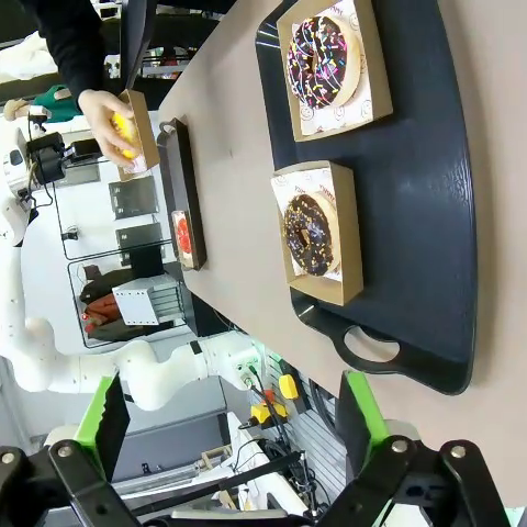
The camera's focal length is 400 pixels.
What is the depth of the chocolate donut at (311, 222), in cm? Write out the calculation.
Real size ≈ 9.0 cm
Edge pixels: (309, 194), (313, 274)
Size in the image = √((313 − 309)² + (274 − 194)²) = 80 px
Depth = focal length × real size / size in the image = 400 × 9.0 / 80 = 45.0 cm
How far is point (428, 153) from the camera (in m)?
0.281
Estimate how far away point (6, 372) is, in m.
3.810
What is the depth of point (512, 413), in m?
0.240
